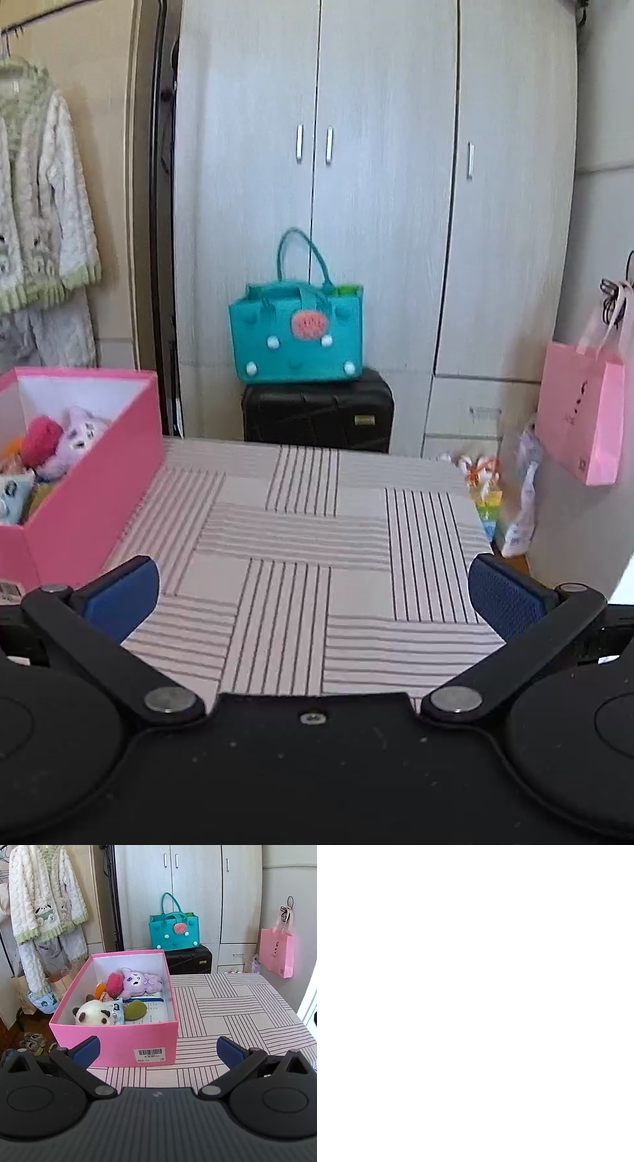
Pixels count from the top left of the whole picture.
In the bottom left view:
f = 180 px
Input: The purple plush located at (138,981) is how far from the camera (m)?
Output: 0.459 m.
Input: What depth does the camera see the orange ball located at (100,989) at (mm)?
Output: 458 mm.
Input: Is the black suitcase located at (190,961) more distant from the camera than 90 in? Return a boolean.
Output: False
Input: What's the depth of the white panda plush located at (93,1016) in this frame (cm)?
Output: 29.8 cm.
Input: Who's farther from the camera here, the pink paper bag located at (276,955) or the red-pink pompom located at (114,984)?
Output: The pink paper bag.
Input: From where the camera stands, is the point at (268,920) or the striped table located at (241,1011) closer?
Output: The striped table located at (241,1011).
